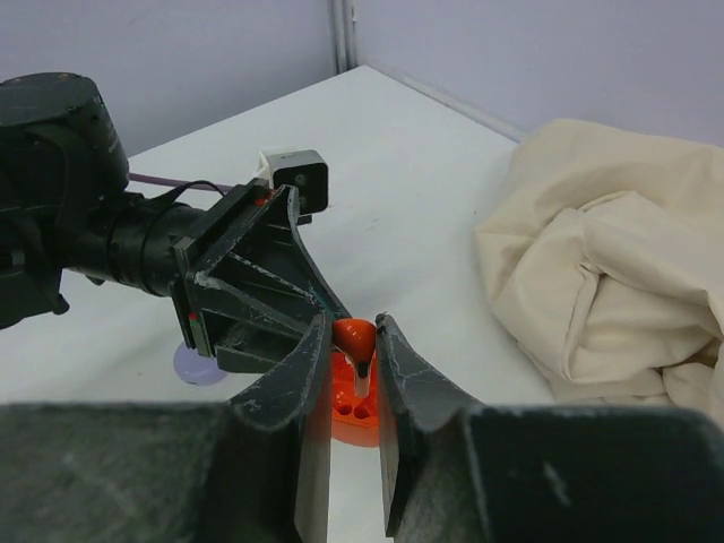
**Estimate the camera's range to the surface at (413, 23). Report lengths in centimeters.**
63.4 cm

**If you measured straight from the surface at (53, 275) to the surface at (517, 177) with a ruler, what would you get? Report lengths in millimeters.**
382 mm

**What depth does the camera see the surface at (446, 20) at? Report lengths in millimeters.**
583 mm

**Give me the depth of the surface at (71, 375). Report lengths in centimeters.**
38.4 cm

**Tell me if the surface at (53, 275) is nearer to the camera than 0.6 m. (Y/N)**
Y

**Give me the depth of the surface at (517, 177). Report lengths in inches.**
16.6 in

